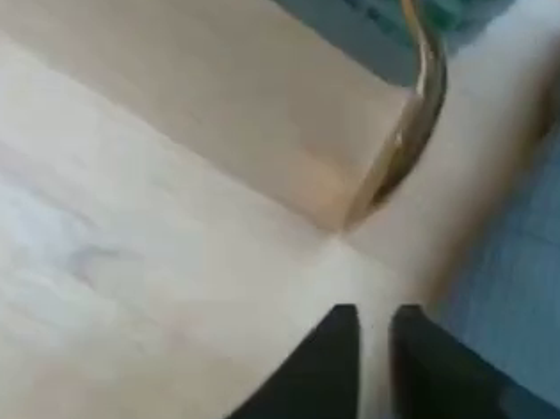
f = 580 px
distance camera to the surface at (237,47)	0.183 metres
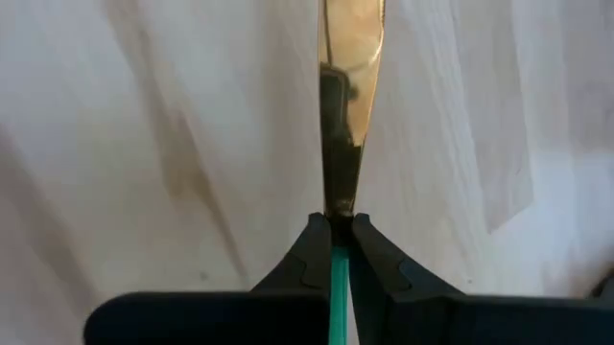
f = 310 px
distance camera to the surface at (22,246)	0.098 metres
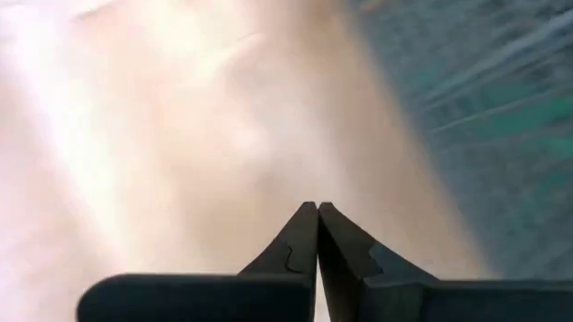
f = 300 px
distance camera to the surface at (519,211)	0.176 metres
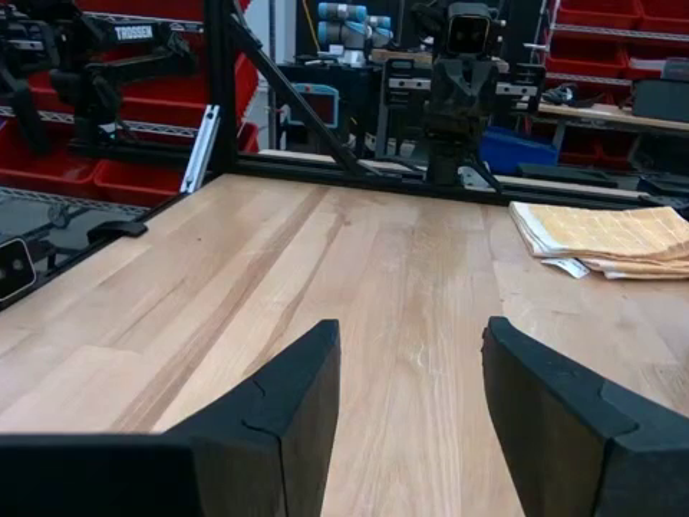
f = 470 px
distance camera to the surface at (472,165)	0.758 metres
